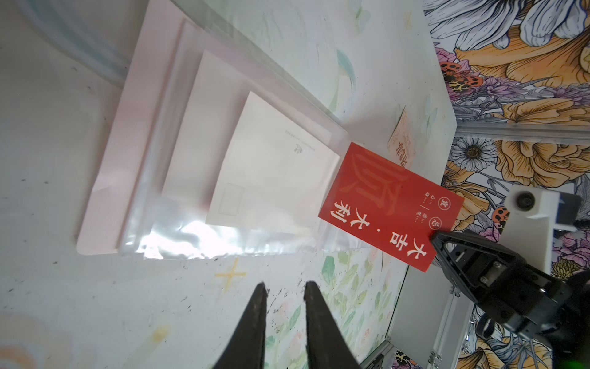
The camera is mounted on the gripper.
Counting only the direction the gripper points, the cream card at (x=279, y=165) is ahead of the jaw tips by 11.2 cm.
From the hand camera's perspective, the cream card at (x=279, y=165) is offset from the gripper centerline by 1.2 cm up.
The along-axis distance from the fingertips to the red card at (x=384, y=204) works out to 14.1 cm.
With respect to the fingers, the red card at (x=384, y=204) is located on the right.
